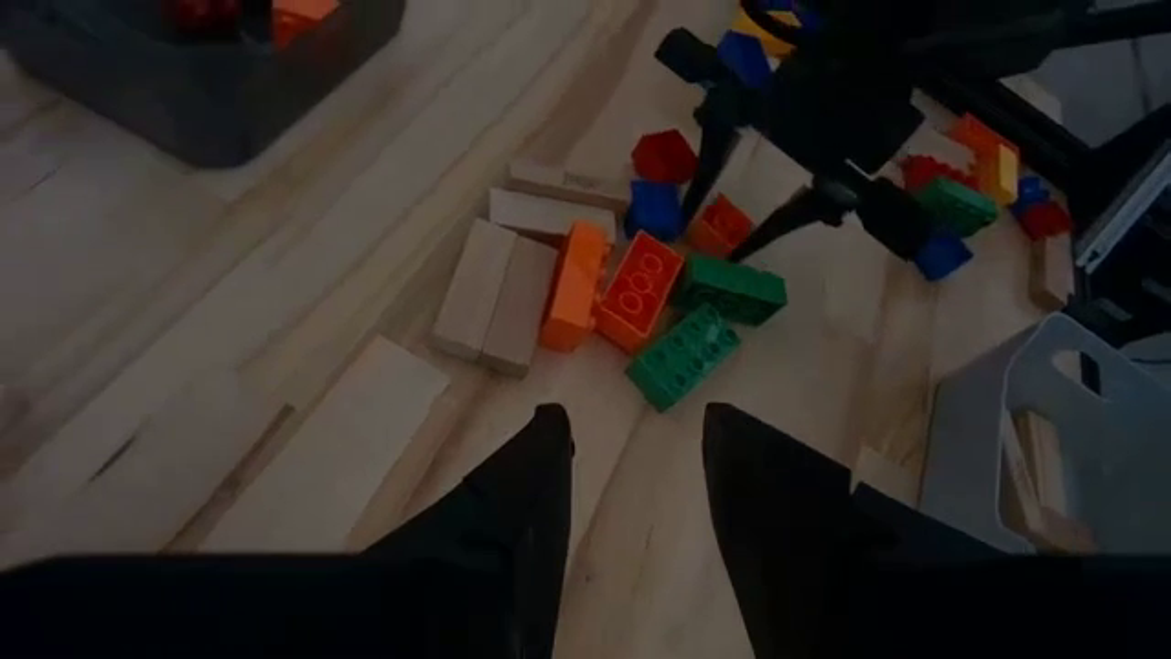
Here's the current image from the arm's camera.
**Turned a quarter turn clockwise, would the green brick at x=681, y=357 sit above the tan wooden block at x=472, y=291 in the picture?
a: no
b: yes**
a

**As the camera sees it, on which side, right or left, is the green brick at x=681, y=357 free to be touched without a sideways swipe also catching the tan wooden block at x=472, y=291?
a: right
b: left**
a

